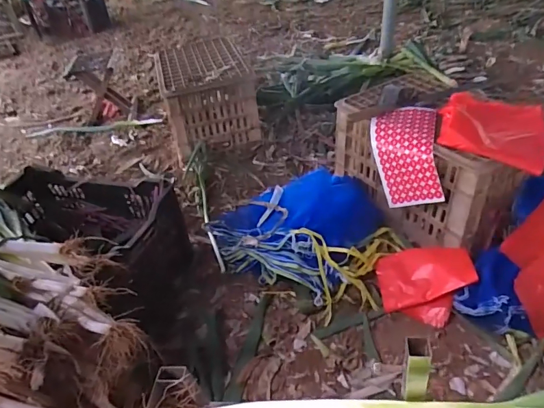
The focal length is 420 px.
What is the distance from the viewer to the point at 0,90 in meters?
2.390

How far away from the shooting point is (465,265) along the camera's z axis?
0.968m

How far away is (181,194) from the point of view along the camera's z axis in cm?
141.2

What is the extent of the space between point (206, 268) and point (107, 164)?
738 millimetres

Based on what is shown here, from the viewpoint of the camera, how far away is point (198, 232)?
4.246 ft

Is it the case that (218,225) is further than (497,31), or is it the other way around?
(497,31)

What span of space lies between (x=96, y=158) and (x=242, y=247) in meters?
0.868

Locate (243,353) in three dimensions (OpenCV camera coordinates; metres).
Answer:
(-0.066, 0.345, 0.971)

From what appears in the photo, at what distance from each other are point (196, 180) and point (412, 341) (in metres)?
1.098

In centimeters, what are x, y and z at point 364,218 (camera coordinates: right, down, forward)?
(25.7, 3.9, 117.5)

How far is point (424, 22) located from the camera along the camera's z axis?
2579 mm

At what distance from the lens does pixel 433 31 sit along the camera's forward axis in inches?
94.79

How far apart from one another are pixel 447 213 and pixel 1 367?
0.948m

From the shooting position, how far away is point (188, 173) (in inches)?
59.01

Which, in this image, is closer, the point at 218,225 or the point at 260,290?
the point at 260,290

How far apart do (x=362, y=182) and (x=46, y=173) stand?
2.948 feet

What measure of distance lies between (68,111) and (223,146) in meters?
0.938

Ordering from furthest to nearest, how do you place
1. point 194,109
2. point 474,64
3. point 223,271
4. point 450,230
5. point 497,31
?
point 497,31, point 474,64, point 194,109, point 223,271, point 450,230

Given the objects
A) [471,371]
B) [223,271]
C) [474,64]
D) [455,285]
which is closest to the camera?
[471,371]

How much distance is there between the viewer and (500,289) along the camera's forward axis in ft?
2.921

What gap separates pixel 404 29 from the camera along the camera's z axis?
8.413ft

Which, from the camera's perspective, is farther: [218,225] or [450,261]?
[218,225]

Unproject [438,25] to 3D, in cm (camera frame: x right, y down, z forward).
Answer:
(97.7, -104.5, 246.8)
